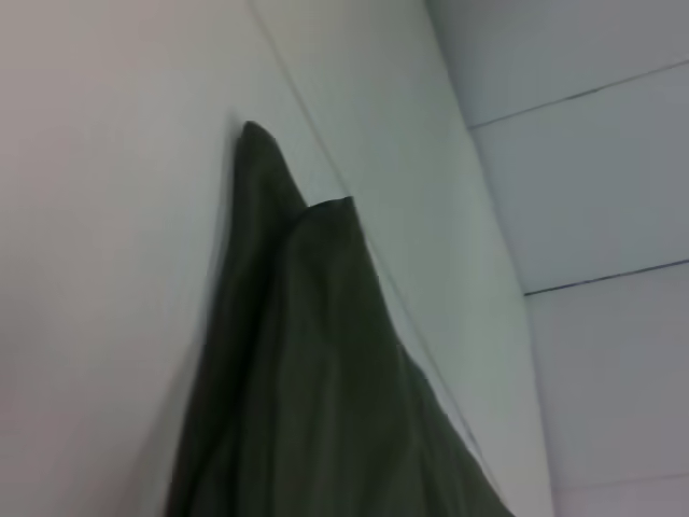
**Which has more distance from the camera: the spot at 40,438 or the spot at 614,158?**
The spot at 614,158 is further.

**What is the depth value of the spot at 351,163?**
It's about 41.6 cm away.

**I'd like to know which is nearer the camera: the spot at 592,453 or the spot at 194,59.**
Looks like the spot at 194,59.

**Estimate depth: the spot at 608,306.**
Approximately 115.5 cm.

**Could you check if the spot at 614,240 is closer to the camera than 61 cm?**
no

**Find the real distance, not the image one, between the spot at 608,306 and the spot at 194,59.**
I'd say 105.2 cm.

